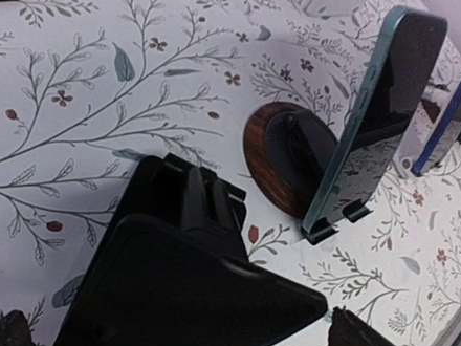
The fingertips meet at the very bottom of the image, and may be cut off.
Distance from the claw tips to the floral cloth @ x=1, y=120 is estimated at sixteen centimetres.
Depth-wise, along the approach, the blue phone @ x=411, y=36 lies in front of the fingers by nine centimetres.
The vertical component of the blue phone @ x=411, y=36's offset from the gripper axis, in the wrist image, is eight centimetres up.
The TCP must translate sideways to align with the blue phone @ x=411, y=36, by eleven centimetres right.
